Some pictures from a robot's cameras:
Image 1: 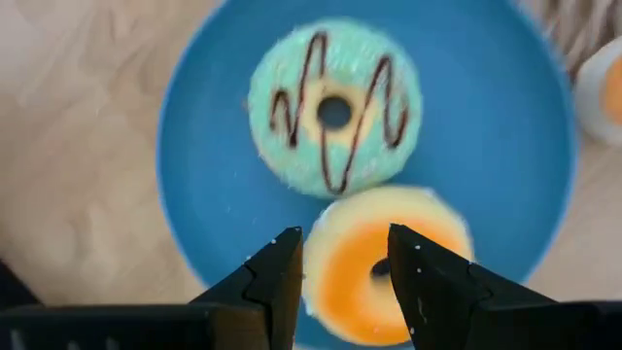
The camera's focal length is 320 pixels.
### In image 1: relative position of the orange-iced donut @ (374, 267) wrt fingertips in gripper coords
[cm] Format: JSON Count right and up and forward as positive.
{"right_cm": 1.9, "up_cm": -3.6, "forward_cm": 3.1}

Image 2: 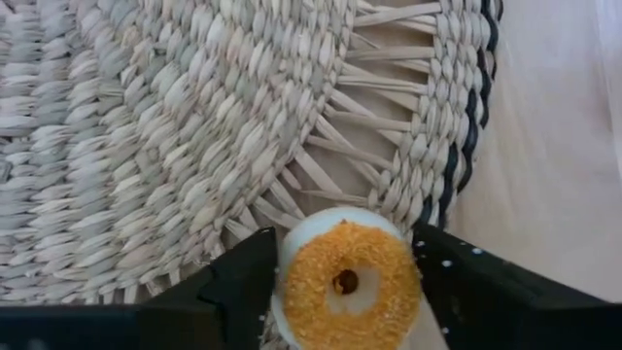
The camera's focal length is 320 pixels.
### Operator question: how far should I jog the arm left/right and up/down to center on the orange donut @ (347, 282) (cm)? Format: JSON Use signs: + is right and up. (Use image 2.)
{"right_cm": 0.0, "up_cm": -0.7}

